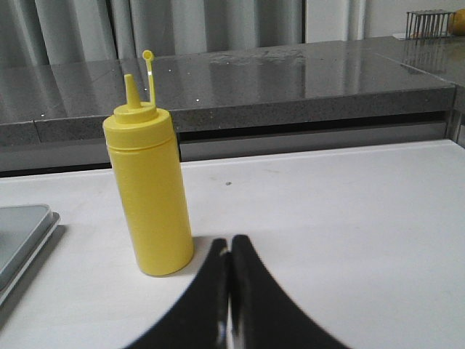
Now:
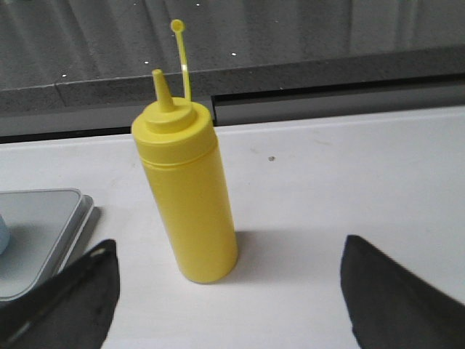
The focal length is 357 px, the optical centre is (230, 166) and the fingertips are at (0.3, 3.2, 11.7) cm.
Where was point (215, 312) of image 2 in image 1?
[169, 297]
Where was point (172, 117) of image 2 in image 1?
[138, 111]
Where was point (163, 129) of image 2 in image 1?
[130, 120]
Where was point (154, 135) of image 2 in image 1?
[122, 125]
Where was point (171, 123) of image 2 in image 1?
[136, 116]
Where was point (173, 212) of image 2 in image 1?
[134, 197]
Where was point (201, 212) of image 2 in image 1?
[159, 198]
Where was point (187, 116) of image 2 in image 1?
[150, 111]
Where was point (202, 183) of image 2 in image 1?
[161, 169]
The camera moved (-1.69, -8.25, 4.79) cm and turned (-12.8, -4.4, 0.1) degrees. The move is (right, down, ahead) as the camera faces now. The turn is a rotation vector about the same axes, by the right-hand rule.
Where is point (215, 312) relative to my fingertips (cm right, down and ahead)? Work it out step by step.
Same point in image 1: (169, 297)
Lens distortion: small
With the camera's turn undone = (169, 297) rotated by (12.8, 4.4, -0.1) degrees = (200, 211)
Shift in y = 211 − 312 = -101 px
Pixels from centre = 211 − 166 = 45 px
Depth = (focal length × move down − pixels from centre × move ahead) / shift = (357 × (-8.25) − 45 × 4.79) / (-101) = (-2945.25 − 215.55) / (-101) = -3160.8 / (-101) = 31.3 cm
Right of the camera = (x − centre x) × depth / focal length = (215 − 230) × 31.3 / 357 = -1.3 cm
Down from the camera = (y − centre y) × depth / focal length = (312 − 166) × 31.3 / 357 = 12.8 cm
Offset = (right, down, depth) − fingertips = (-1.3, 12.8, 31.3) − (0.3, 3.2, 11.7) = (-1.6, 9.6, 19.6) cm
Between the fingers? no
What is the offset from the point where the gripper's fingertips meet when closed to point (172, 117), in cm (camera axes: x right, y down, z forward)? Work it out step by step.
Same point in image 1: (138, 111)
Lens distortion: small
With the camera's turn undone = (138, 111) rotated by (12.8, 4.4, -0.1) degrees = (162, 27)
Shift in y = 27 − 117 = -90 px
Pixels from centre = 27 − 166 = -139 px
Depth = (focal length × move down − pixels from centre × move ahead) / shift = (357 × (-8.25) − (-139) × 4.79) / (-90) = (-2945.25 − (-665.81)) / (-90) = -2279.44 / (-90) = 25.3 cm
Right of the camera = (x − centre x) × depth / focal length = (172 − 230) × 25.3 / 357 = -4.1 cm
Down from the camera = (y − centre y) × depth / focal length = (117 − 166) × 25.3 / 357 = -3.5 cm
Offset = (right, down, depth) − fingertips = (-4.1, -3.5, 25.3) − (0.3, 3.2, 11.7) = (-4.4, -6.7, 13.6) cm
Between the fingers? no
